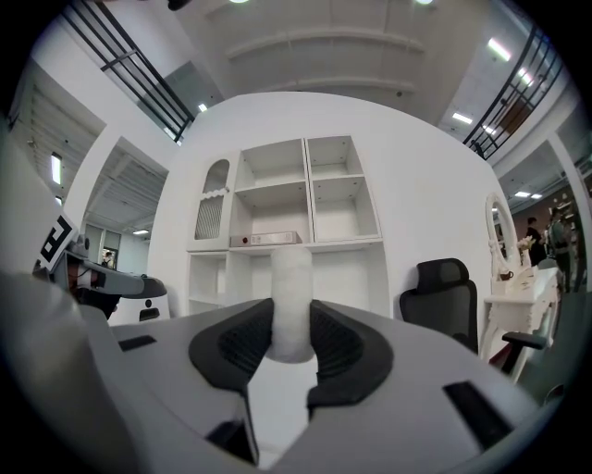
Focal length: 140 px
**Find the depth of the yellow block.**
No yellow block in view, so I can't say.

**Where in the image do you see a small white cylinder, and how far from the camera (in meters)?**
[290, 294], 0.102 meters

